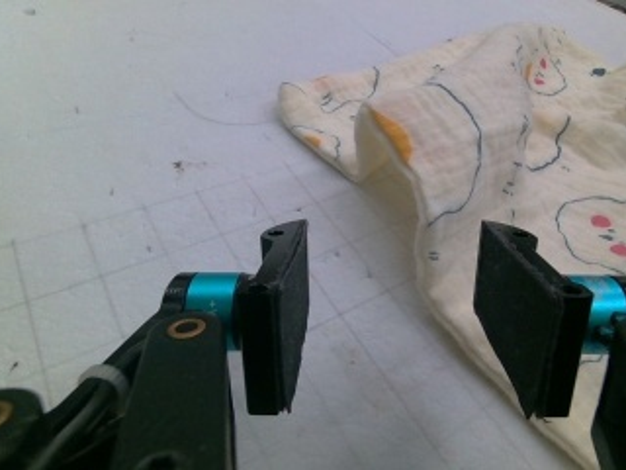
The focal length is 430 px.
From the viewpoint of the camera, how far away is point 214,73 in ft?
0.754

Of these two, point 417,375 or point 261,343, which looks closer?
point 261,343

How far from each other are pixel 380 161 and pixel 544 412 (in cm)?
12.5

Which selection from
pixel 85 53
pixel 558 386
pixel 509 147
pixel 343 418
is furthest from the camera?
pixel 85 53

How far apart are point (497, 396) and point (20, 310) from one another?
143 mm

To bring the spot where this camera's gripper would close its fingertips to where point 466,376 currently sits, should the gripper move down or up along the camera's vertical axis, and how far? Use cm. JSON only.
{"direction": "down", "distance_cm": 3.7}

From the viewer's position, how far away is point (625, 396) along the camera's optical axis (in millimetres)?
59

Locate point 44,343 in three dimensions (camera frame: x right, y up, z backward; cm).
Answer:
(-7.3, -3.0, -12.3)

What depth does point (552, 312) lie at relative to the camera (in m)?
0.067

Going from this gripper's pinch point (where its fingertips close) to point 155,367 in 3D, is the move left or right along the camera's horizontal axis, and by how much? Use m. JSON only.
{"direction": "left", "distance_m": 0.042}

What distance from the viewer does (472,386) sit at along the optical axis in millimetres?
126

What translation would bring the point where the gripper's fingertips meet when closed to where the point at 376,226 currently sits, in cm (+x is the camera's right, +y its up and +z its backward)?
(0.5, 1.1, -5.6)

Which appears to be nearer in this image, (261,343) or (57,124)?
(261,343)

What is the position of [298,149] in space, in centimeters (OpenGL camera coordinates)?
(-0.6, 3.9, -19.5)

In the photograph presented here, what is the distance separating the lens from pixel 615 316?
0.069 meters

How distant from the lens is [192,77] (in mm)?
225

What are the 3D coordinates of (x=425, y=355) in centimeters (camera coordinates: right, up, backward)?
(3.6, -3.8, -13.2)

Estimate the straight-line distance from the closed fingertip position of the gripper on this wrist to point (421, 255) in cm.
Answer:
4.0

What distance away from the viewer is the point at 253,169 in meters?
0.182

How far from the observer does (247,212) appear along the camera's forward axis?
16.5 cm

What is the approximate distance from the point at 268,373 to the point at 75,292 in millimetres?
89

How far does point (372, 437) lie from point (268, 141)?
0.434 feet

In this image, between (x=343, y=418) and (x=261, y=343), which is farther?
(x=343, y=418)

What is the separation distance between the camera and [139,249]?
0.148 m

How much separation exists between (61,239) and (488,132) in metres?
0.161

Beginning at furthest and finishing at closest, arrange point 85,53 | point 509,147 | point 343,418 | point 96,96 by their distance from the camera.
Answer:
point 85,53, point 96,96, point 509,147, point 343,418

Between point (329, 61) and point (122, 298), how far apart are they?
0.612ft
